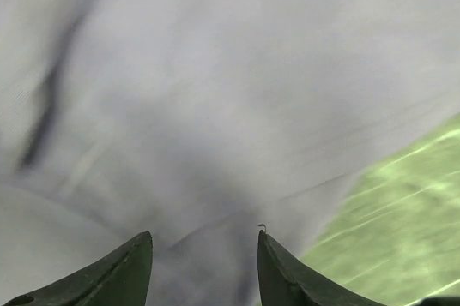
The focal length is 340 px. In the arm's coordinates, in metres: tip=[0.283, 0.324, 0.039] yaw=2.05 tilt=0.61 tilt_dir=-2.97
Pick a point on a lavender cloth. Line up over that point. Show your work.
Lavender cloth: pixel (211, 117)
Where the gripper would land: (195, 220)
Gap right in the picture: about 0.009 m
Gap up in the picture: about 0.052 m
Picture right, in the arm's axes = (cos(yaw), sin(yaw)) = (cos(2.05), sin(2.05)) = (-0.461, 0.887)
Picture up, in the arm's axes = (-sin(yaw), cos(yaw)) = (-0.887, -0.461)
Move = gap right * picture right + gap up * picture up = 0.009 * (-0.461, 0.887) + 0.052 * (-0.887, -0.461) = (-0.050, -0.016) m
Goal = tip + move = (0.283, 0.324) + (-0.050, -0.016) = (0.233, 0.308) m
Distance to move = sqrt((-0.050)^2 + (-0.016)^2) = 0.052 m
Lined up already (within 0.02 m)? 0.052 >= 0.02, so no
